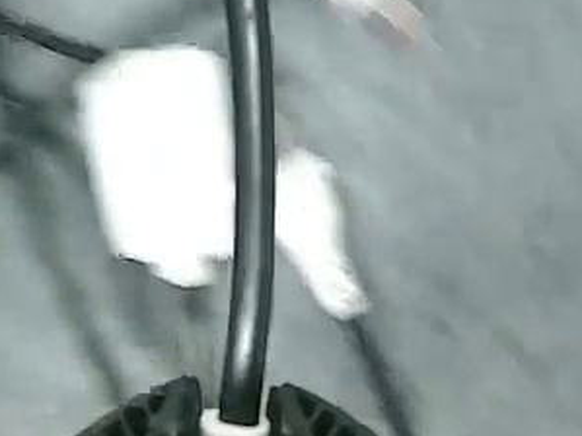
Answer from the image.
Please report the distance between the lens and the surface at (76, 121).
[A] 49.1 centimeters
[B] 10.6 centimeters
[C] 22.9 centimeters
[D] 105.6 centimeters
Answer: [C] 22.9 centimeters
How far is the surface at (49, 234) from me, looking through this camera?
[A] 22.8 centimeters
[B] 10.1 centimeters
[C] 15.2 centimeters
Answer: [A] 22.8 centimeters
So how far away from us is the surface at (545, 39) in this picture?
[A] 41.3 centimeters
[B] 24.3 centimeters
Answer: [B] 24.3 centimeters
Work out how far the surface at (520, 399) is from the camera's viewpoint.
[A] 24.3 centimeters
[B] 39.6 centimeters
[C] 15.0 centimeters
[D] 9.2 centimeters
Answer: [A] 24.3 centimeters
